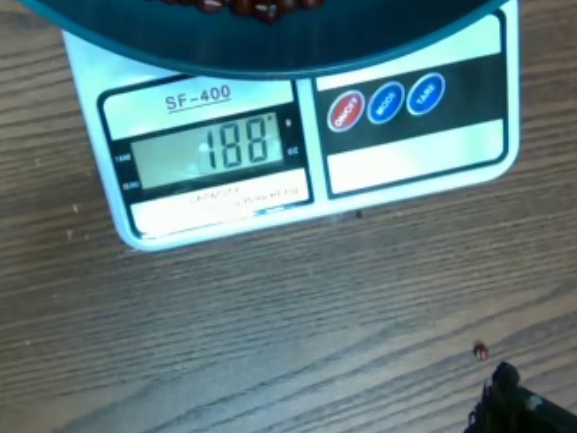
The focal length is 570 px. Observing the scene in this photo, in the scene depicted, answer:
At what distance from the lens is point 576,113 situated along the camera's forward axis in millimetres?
240

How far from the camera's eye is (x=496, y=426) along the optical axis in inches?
3.95

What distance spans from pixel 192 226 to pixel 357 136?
6.9 cm

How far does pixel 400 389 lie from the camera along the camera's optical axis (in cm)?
25.8

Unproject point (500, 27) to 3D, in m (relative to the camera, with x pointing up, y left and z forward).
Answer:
(0.065, -0.072, 0.205)

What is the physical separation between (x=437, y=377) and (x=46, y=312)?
0.556 ft

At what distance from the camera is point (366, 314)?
0.247 m

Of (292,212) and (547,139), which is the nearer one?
(292,212)

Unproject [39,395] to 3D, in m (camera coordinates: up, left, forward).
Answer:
(-0.076, 0.106, 0.233)

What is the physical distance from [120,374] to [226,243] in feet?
0.238

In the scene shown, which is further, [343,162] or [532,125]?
[532,125]

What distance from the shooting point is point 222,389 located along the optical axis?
24.6 centimetres

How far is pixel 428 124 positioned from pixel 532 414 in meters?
0.140

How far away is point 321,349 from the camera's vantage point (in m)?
0.248

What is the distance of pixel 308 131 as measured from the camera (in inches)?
8.14

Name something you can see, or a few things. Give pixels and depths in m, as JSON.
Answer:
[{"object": "scale", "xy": [423, 154], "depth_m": 0.218}, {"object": "single stray bean", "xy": [479, 351], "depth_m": 0.259}, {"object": "display", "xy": [213, 150], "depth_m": 0.203}]

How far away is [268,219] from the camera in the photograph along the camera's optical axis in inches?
8.48
